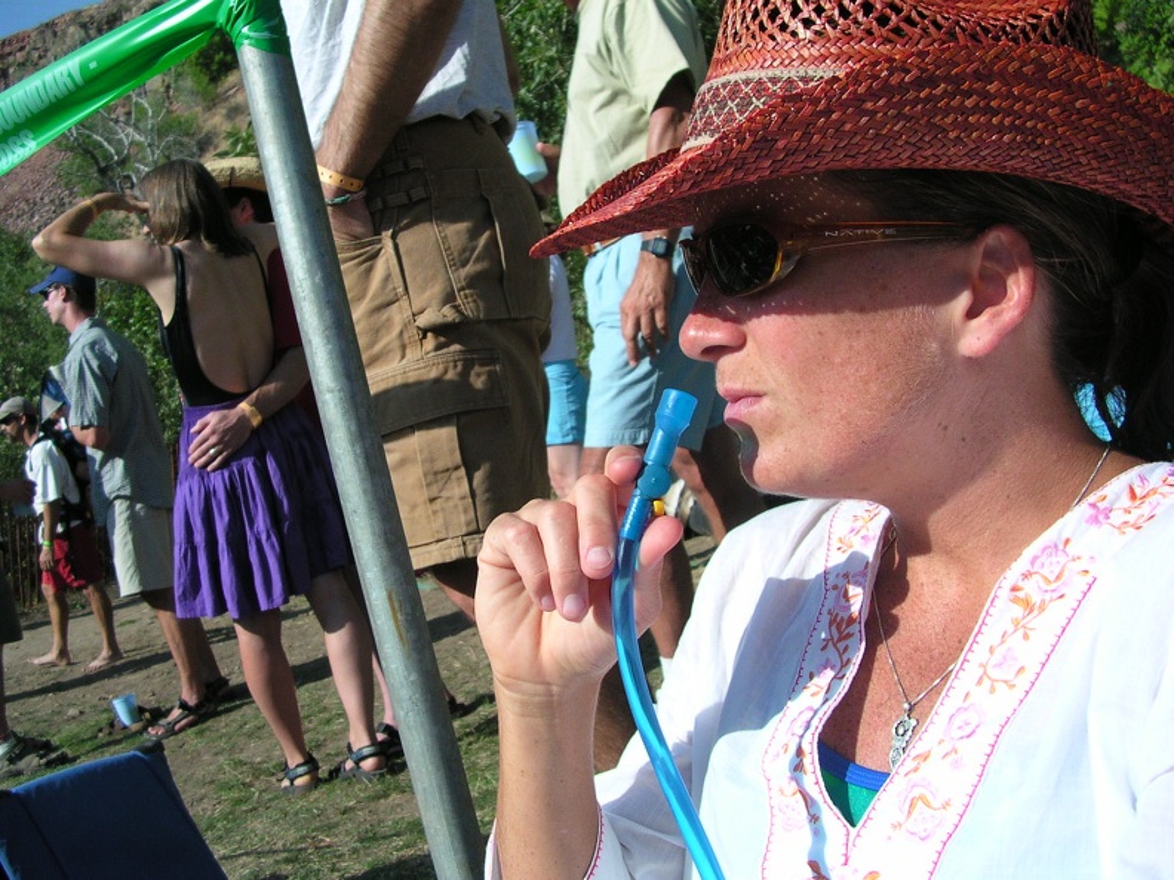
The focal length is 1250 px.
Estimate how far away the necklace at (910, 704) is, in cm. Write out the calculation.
Opposite edges: (1112, 448), (890, 767)
Physical span ≈ 18.6 cm
Span in pixels = sqrt((1112 - 890)^2 + (767 - 448)^2) = 389 px
Distance = focal length * physical span / span in pixels = 1250 * 18.6 / 389 = 59.8 cm
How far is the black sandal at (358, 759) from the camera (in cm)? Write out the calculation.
Opposite edges: (329, 773), (388, 767)
Physical span ≈ 16.4 cm
Span in pixels = sqrt((388 - 329)^2 + (773 - 767)^2) = 59 px
Distance = focal length * physical span / span in pixels = 1250 * 16.4 / 59 = 347.5 cm
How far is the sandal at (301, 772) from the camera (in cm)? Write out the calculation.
Opposite edges: (308, 753), (308, 792)
Physical span ≈ 10.4 cm
Span in pixels = 792 - 753 = 39 px
Distance = focal length * physical span / span in pixels = 1250 * 10.4 / 39 = 333.3 cm
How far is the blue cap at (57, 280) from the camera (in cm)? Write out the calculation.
Opposite edges: (28, 288), (95, 283)
Physical span ≈ 25.4 cm
Span in pixels = sqrt((95 - 28)^2 + (288 - 283)^2) = 67 px
Distance = focal length * physical span / span in pixels = 1250 * 25.4 / 67 = 473.9 cm
